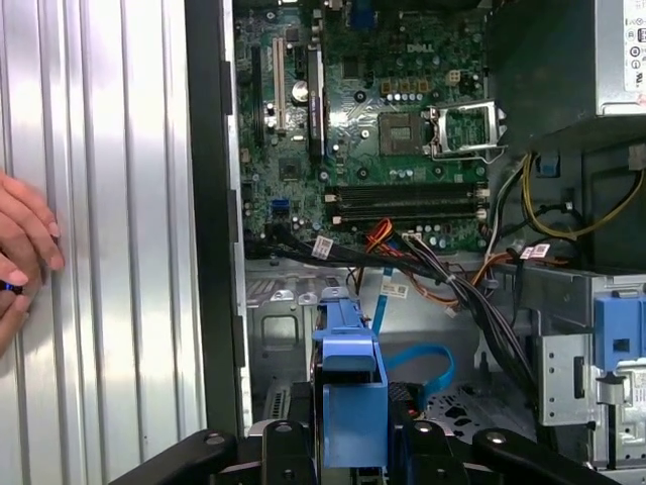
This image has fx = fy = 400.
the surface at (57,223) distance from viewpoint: 40.3 centimetres.
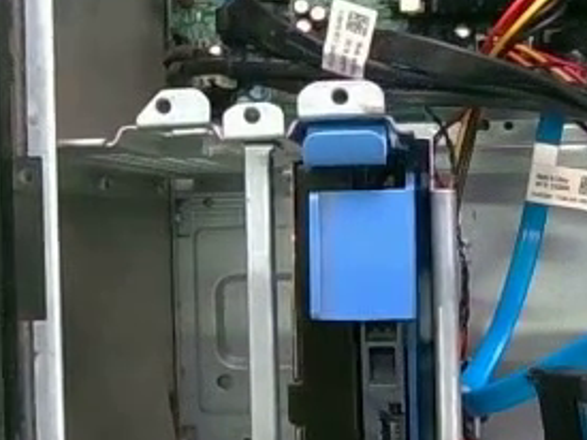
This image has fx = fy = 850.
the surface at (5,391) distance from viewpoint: 16.4 centimetres.
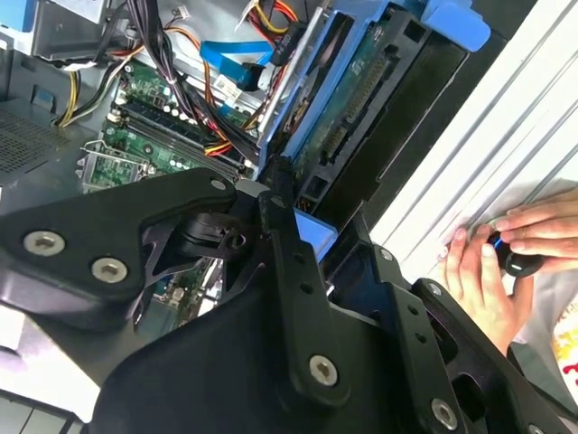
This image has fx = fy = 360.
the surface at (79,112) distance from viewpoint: 36.9 centimetres.
